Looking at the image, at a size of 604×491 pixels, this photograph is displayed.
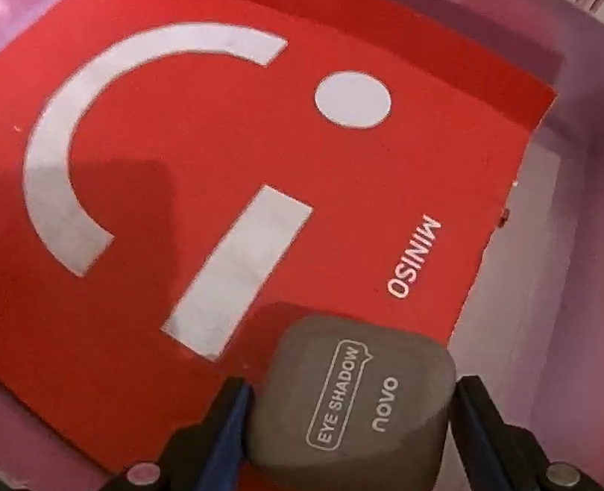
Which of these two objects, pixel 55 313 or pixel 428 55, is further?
pixel 428 55

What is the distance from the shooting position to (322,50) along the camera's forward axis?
198 millimetres

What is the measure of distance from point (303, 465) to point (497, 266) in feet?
0.36

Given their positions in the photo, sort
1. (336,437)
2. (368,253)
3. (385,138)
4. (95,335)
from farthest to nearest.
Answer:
(385,138) > (368,253) > (95,335) > (336,437)

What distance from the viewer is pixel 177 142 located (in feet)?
0.57

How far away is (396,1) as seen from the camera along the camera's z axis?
0.595 feet

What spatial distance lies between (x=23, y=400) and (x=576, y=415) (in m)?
0.17

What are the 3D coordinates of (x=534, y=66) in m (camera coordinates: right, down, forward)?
(0.102, -0.082, 0.175)

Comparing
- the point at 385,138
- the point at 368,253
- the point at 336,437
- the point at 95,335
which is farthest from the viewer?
the point at 385,138

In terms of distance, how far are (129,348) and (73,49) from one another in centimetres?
15.2

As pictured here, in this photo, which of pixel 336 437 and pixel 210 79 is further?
pixel 210 79

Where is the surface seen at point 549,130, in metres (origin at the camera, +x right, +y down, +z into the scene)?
(0.120, -0.059, 0.196)

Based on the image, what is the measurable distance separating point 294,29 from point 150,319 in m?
0.15

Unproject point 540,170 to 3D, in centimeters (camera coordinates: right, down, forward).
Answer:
(10.9, -3.6, 18.8)

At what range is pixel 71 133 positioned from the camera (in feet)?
0.56

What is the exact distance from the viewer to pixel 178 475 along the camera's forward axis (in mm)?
78

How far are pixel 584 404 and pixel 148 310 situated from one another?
14.1 cm

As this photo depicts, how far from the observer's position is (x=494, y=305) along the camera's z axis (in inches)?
6.20

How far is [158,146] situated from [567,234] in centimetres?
17.4

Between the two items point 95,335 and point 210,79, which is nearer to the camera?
point 95,335

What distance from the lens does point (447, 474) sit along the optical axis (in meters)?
0.13

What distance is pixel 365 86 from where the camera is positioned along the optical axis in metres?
0.19

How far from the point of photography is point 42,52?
0.623 feet
